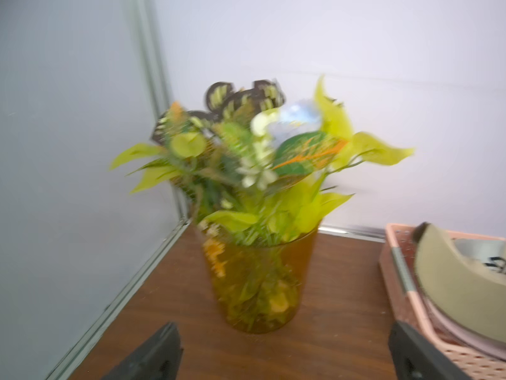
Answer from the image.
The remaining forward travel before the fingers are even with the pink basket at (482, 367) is 7.4 centimeters.
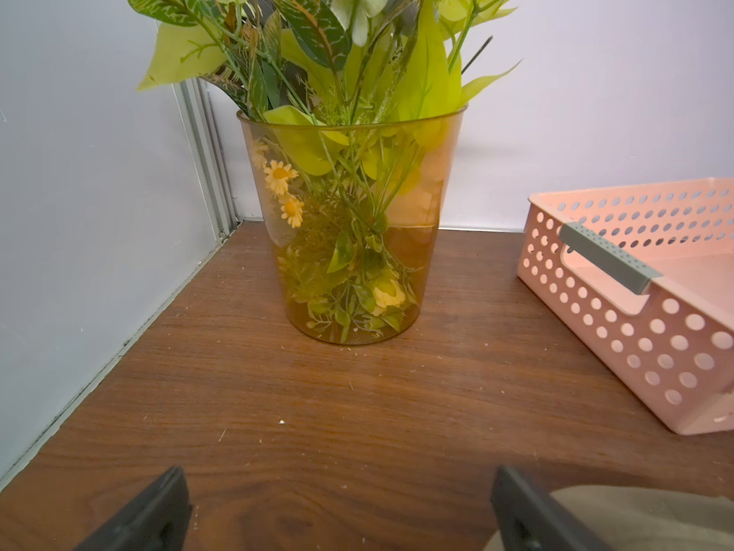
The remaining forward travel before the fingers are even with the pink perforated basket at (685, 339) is 9.4 centimeters.
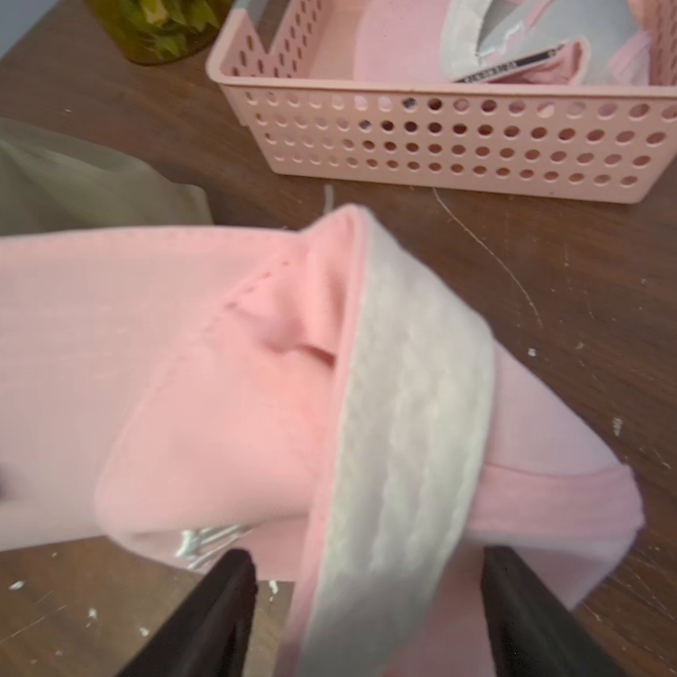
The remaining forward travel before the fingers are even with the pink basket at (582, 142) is 18.3 centimeters.
